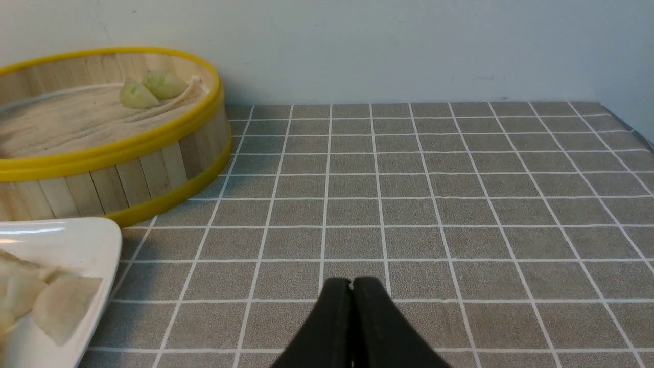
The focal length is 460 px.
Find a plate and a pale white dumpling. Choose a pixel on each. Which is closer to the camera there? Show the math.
Plate: at (75, 244), depth: about 33.4 cm
Pale white dumpling: at (21, 289), depth: about 29.1 cm
Comparison: 29.1 < 33.4
Answer: pale white dumpling
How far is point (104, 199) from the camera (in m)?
0.352
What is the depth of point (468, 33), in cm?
53.2
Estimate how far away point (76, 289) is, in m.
0.290
